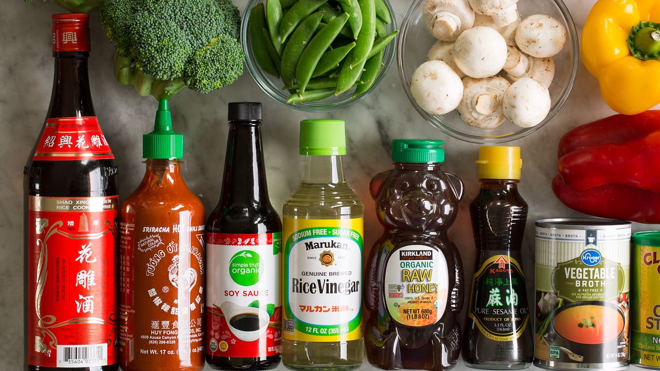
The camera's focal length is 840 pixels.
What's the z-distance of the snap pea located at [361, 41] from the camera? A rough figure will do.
62 centimeters
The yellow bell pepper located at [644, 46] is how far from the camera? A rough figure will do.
63 centimeters
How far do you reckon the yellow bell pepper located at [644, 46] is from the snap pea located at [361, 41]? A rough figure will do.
21 centimeters
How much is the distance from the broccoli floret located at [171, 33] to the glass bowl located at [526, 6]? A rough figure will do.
28 centimeters
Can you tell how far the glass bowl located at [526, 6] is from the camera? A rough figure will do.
67 centimeters
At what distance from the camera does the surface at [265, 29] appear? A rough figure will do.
64 centimeters
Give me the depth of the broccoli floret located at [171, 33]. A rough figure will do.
61 centimeters
